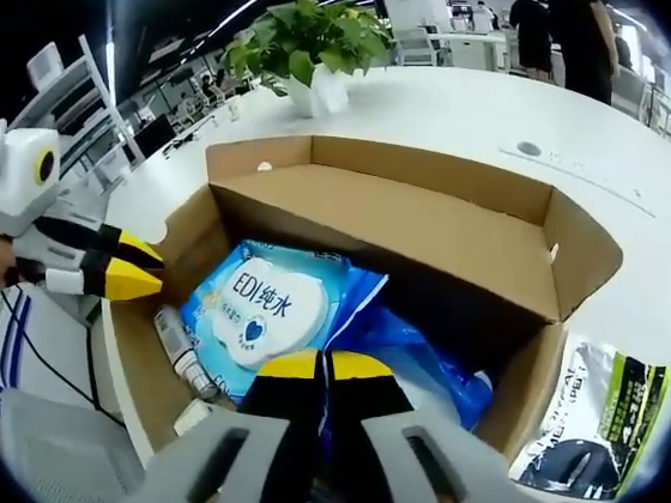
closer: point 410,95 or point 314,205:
Point 314,205
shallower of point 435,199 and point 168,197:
Point 435,199
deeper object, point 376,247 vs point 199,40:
Point 199,40
